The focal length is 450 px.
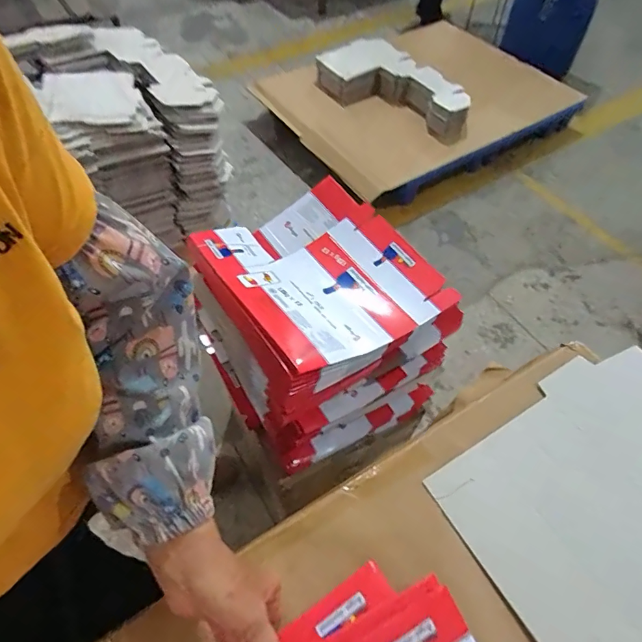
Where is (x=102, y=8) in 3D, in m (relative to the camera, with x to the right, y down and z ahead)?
(-0.936, -1.341, 1.917)

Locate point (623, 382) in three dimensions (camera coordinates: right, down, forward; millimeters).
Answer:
(394, 80, 582)

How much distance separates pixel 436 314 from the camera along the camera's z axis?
65.5cm

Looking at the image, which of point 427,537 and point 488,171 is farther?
point 488,171

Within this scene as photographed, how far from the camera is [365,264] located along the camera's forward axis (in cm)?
72.1

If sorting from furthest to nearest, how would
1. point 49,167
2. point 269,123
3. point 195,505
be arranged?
point 269,123
point 195,505
point 49,167

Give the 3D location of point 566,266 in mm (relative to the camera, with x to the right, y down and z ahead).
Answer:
(869, -192, 1582)

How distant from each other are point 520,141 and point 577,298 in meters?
0.69

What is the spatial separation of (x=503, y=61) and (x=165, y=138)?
1706mm

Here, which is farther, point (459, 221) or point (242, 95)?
point (242, 95)

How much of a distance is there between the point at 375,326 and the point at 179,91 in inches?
47.01

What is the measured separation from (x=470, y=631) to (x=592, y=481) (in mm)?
237

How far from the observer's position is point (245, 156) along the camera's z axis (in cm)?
199.4

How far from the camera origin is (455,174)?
1.90m

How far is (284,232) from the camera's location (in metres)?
0.78

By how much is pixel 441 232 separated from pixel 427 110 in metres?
0.53

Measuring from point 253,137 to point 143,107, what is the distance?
79.9cm

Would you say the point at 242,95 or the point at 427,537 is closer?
the point at 427,537

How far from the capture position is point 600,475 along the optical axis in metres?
0.54

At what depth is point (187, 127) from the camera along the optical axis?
1.28 meters

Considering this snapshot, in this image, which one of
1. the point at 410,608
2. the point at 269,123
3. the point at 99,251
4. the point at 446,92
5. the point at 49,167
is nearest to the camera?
the point at 49,167

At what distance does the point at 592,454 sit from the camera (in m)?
0.55

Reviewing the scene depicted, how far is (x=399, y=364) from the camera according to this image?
73.6 centimetres
